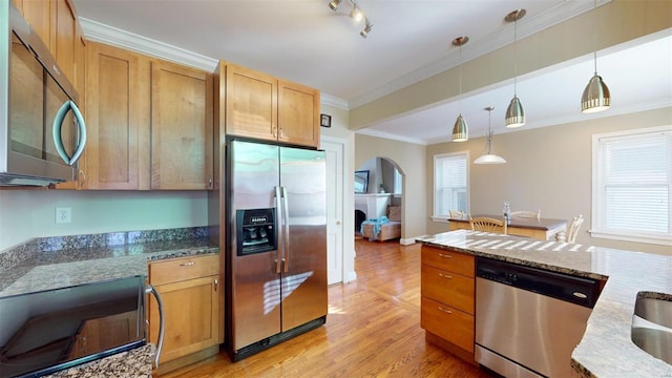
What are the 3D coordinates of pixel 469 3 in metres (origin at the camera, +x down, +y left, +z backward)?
(-1.25, -0.91, -1.79)

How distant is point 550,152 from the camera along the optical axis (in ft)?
15.5

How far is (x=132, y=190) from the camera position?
2133mm

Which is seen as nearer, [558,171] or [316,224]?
[316,224]

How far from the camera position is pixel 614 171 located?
409 cm

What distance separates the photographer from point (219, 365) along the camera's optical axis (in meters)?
2.04

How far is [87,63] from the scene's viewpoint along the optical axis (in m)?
1.81

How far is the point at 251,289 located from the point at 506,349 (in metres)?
1.88

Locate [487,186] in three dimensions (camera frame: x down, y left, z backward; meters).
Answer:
(-0.06, -3.23, -5.64)

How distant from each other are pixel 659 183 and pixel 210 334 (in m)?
5.90

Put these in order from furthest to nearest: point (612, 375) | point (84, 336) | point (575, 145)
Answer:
point (575, 145)
point (84, 336)
point (612, 375)

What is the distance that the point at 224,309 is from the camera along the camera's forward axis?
2145 millimetres

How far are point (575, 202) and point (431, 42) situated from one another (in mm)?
4135

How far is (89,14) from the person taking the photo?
1.90 metres

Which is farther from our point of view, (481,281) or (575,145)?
(575,145)

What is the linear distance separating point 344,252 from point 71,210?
286cm

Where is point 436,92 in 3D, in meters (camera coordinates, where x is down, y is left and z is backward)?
(-0.98, -1.02, -2.69)

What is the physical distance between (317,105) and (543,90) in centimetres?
292

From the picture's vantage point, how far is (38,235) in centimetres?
191

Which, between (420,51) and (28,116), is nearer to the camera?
(28,116)

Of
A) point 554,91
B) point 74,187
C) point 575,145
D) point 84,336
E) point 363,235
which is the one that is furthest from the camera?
point 363,235

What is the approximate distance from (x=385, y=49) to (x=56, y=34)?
217 centimetres

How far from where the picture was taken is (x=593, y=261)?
161cm
